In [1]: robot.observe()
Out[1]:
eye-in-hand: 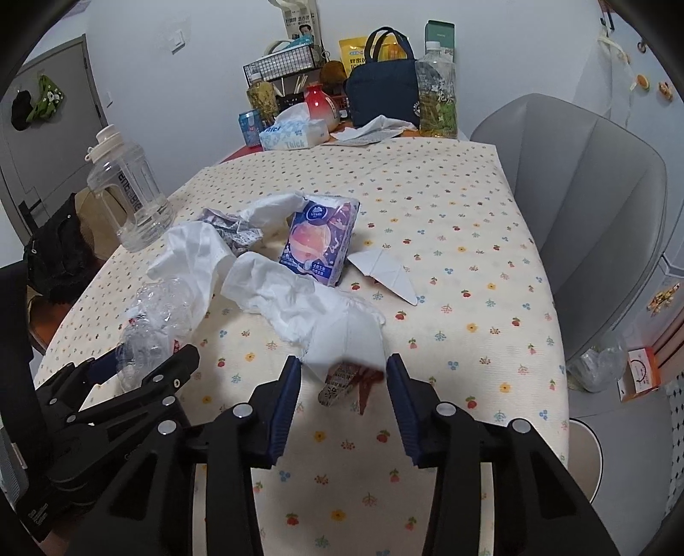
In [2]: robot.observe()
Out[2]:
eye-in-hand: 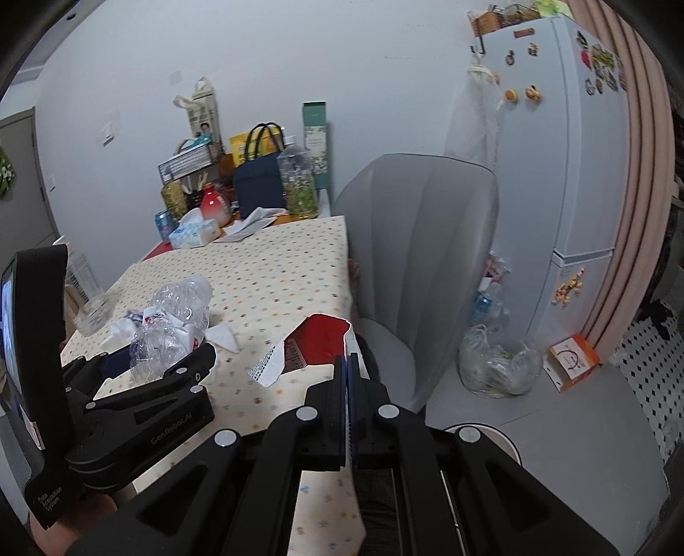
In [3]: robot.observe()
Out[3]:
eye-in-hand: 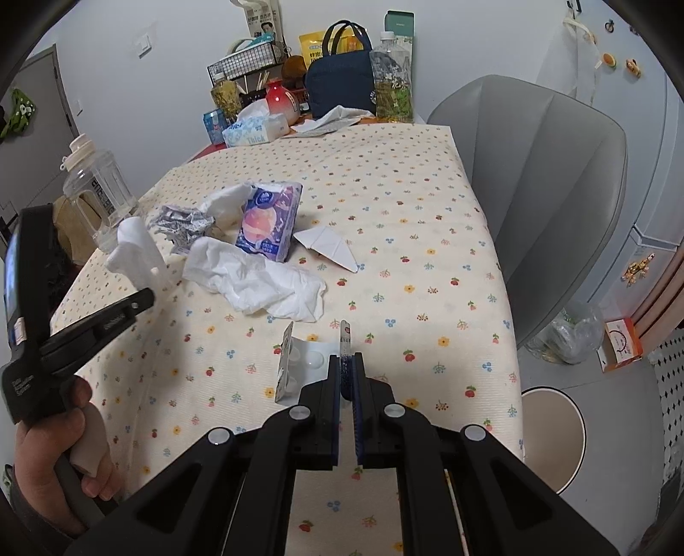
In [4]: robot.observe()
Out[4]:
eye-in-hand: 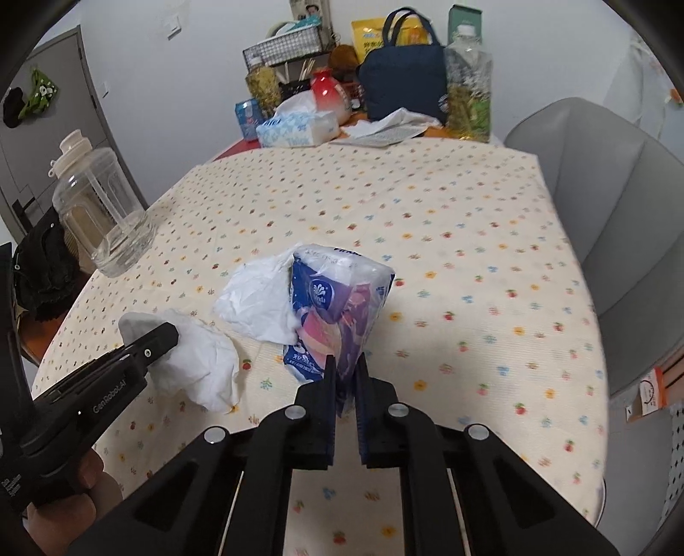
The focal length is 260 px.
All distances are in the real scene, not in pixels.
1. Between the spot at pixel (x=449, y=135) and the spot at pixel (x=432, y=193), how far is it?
25.3 cm
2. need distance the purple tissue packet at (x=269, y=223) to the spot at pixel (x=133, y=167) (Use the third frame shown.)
147.7 cm
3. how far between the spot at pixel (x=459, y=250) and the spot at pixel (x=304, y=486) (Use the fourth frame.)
20.8 cm
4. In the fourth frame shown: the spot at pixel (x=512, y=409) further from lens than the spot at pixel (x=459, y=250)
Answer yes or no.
no
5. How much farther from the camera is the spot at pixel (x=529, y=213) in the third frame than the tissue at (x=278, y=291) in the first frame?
22.1 cm
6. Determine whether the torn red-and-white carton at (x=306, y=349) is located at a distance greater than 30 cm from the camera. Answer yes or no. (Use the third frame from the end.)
no
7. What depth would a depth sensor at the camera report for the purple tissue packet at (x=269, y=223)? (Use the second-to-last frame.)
21.7 cm
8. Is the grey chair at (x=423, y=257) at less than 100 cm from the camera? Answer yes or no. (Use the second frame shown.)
yes
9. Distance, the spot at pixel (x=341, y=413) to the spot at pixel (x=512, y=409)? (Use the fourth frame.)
10.1 cm
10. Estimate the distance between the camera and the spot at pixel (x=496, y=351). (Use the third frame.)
15.3 cm
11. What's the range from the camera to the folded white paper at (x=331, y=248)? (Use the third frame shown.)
21.6 cm
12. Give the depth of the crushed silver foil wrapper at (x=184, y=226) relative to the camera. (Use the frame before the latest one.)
21.3 cm
